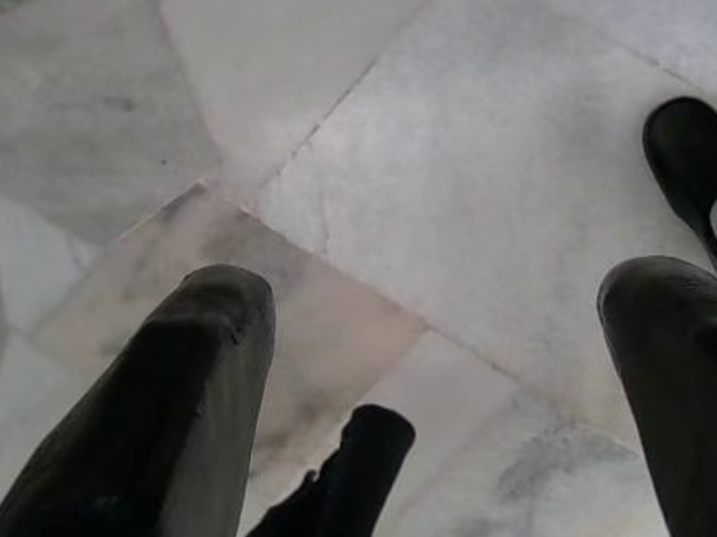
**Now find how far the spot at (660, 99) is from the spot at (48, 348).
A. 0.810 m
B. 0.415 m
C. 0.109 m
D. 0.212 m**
A.

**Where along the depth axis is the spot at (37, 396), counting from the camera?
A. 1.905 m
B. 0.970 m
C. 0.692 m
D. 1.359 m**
B.

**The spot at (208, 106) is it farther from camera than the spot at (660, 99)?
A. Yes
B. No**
A.

